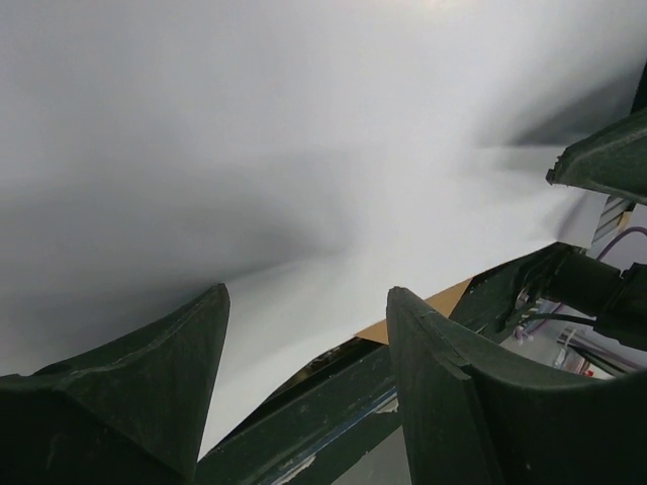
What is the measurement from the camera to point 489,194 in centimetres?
26.3

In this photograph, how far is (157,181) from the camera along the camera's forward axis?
116 millimetres

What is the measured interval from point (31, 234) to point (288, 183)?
81 mm

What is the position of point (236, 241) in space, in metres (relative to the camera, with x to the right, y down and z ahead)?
(-0.033, -0.002, 0.145)

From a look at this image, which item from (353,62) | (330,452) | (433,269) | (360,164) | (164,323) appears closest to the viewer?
(164,323)

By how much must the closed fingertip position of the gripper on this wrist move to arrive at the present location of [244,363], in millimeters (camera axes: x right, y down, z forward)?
(-31, 34, 32)

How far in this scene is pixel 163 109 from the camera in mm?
109

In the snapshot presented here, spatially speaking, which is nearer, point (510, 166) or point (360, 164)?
point (360, 164)

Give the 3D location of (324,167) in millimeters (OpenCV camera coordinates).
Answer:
(-1, -32, 158)

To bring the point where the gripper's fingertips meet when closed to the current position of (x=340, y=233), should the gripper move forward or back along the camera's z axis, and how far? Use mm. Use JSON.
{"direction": "forward", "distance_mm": 33}

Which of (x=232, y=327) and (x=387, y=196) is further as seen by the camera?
(x=387, y=196)

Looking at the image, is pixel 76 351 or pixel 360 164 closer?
pixel 76 351

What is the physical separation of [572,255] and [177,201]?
472mm

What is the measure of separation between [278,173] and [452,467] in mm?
106

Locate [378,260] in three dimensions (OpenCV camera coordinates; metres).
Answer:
(0.028, 0.007, 0.212)

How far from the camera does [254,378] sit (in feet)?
0.63

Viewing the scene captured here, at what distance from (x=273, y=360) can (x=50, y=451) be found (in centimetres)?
14.2

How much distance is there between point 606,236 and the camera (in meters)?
0.64

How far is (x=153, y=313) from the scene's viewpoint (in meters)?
0.14

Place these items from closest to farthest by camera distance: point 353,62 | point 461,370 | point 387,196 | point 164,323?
point 461,370 → point 164,323 → point 353,62 → point 387,196

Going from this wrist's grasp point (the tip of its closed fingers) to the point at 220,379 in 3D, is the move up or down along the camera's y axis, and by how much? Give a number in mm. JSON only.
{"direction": "down", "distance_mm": 40}

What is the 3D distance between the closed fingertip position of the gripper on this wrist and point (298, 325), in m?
0.05

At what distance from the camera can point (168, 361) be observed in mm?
93

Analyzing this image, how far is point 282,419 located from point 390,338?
0.12 meters

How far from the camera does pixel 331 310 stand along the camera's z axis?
20.5 cm

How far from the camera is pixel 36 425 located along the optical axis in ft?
0.17

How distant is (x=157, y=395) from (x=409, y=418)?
0.07 m
